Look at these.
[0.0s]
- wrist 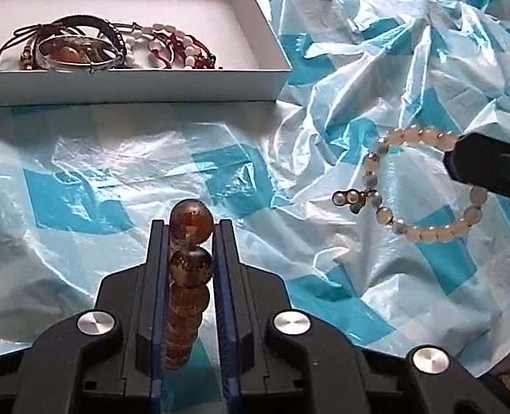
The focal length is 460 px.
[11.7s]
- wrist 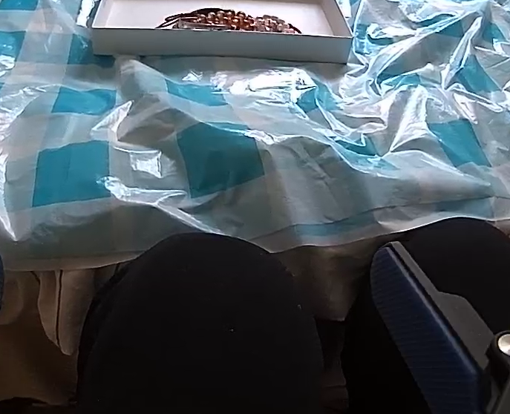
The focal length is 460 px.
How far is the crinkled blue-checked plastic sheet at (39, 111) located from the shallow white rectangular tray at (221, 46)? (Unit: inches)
8
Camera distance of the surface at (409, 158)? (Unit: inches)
14
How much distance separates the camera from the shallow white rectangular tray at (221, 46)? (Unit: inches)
18
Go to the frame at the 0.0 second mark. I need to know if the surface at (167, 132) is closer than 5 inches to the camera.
No.
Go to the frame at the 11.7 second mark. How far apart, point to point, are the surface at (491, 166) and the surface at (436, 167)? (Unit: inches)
3
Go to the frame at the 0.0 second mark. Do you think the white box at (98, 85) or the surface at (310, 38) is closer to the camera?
white box at (98, 85)
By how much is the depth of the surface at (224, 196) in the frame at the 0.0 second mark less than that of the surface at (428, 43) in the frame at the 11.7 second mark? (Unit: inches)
8
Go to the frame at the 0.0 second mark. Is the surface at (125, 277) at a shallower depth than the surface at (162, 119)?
Yes.
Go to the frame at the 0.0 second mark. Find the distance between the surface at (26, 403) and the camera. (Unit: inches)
2
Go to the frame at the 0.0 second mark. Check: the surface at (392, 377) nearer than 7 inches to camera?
Yes.
